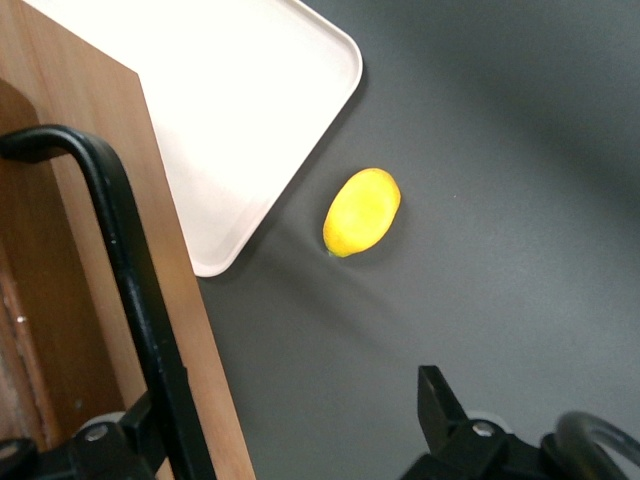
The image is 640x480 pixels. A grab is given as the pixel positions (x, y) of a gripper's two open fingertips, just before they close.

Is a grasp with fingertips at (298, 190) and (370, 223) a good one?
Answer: No

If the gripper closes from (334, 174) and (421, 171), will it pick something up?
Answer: No

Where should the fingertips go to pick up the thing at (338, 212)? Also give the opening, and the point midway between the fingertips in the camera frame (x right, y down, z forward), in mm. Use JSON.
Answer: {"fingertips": [[325, 195], [397, 231]], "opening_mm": 76, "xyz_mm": [35, -25, 366]}

